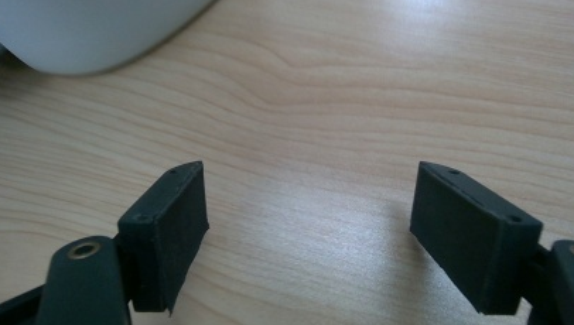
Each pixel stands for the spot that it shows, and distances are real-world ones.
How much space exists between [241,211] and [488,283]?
78 millimetres

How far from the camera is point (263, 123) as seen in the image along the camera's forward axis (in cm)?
13.3

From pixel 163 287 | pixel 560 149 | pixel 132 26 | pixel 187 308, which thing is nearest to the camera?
pixel 163 287

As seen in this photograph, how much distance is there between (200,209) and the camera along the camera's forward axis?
0.287 ft

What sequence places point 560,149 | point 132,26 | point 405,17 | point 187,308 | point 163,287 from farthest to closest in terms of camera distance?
1. point 405,17
2. point 132,26
3. point 560,149
4. point 187,308
5. point 163,287

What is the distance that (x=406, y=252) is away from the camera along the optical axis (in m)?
0.10

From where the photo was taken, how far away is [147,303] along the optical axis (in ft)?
0.22

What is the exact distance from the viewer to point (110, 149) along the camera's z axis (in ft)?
0.43

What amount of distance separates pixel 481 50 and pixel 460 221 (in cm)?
11.6

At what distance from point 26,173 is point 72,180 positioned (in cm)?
2.2

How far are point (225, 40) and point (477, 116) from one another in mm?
125

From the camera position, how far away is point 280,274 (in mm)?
102

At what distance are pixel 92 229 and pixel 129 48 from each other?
87mm

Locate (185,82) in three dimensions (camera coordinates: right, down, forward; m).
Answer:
(-0.049, -0.039, 0.148)

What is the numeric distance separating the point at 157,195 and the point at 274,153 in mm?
61

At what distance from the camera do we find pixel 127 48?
0.15 m

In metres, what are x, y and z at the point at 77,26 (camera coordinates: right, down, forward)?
(-0.089, -0.058, 0.127)

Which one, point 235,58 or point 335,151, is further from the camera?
point 235,58

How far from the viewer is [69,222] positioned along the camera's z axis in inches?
4.51

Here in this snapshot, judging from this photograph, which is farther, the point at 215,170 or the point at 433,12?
the point at 433,12

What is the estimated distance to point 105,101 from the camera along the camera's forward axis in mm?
145

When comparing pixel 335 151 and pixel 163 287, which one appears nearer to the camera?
pixel 163 287

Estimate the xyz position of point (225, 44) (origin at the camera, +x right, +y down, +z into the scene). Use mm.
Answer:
(-32, -61, 159)
